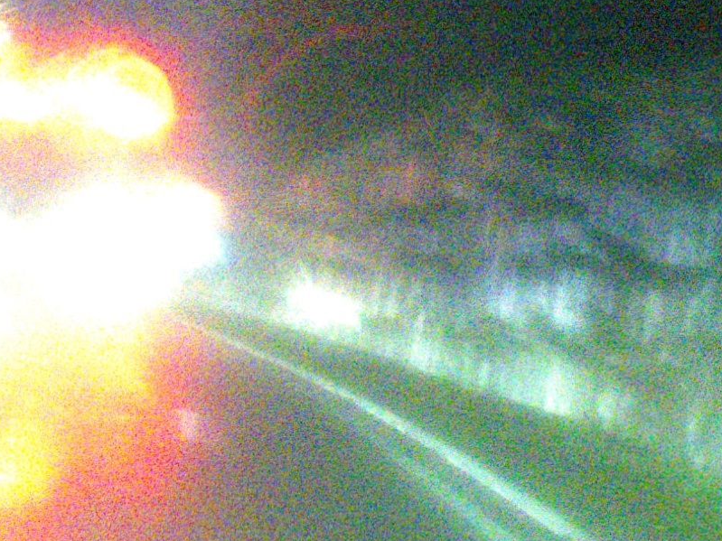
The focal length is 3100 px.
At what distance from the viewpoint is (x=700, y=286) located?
20.8 meters

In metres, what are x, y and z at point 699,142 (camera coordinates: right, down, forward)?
(2.34, -0.88, 21.52)

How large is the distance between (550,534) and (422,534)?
0.81 meters

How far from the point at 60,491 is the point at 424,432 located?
6.37 m

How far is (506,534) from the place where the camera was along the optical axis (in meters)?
16.4

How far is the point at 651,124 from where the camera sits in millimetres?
23558

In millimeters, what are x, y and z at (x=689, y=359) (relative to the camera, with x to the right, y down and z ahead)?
(2252, 601, 21298)

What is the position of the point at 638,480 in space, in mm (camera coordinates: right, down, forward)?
(1618, 1221, 18078)

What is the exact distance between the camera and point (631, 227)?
23814 millimetres

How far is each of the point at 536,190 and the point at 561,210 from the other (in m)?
1.83

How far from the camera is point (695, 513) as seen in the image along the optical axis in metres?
16.3

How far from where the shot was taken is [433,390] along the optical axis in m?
29.3

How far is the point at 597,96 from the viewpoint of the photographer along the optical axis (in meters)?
26.3

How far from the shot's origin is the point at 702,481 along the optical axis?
1803 centimetres

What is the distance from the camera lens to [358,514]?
17798mm

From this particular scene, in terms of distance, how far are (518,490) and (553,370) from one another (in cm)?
705
